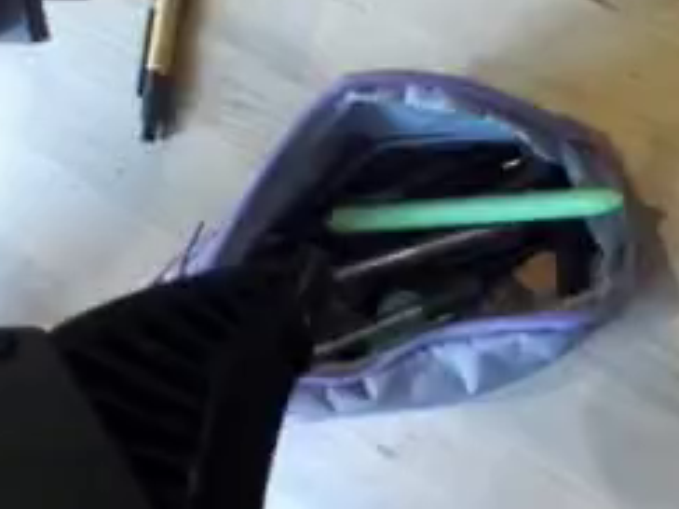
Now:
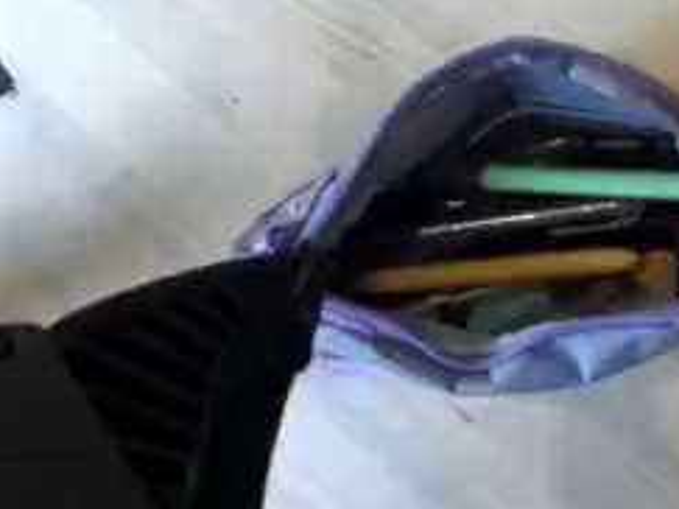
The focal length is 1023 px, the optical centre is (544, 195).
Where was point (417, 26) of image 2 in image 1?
[282, 66]
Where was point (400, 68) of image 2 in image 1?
[272, 110]
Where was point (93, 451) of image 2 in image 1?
on the gripper
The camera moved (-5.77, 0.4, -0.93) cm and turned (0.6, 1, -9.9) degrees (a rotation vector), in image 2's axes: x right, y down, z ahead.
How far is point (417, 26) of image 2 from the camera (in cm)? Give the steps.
Same point in image 1: (282, 66)
Lens distortion: small
Corrected for the turn = (282, 66) rotated by (-0.6, -1, 9.9) degrees = (289, 32)
Shift in x = 289 - 417 = -128 px
Pixels from centre = 289 - 544 = -255 px
Depth = (focal length * move right - pixels from centre * move ahead) / shift = (1023 * (-5.77) - (-255) * (-0.93)) / (-128) = (-5902.71 - 237.15) / (-128) = -6139.86 / (-128) = 48.0 cm
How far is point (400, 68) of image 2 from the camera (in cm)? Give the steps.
Same point in image 1: (272, 110)
Lens distortion: small
Corrected for the turn = (272, 110) rotated by (-0.6, -1, 9.9) degrees = (271, 73)
Shift in x = 271 - 400 = -129 px
Pixels from centre = 271 - 544 = -273 px
Depth = (focal length * move right - pixels from centre * move ahead) / shift = (1023 * (-5.77) - (-273) * (-0.93)) / (-129) = (-5902.71 - 253.89) / (-129) = -6156.6 / (-129) = 47.7 cm
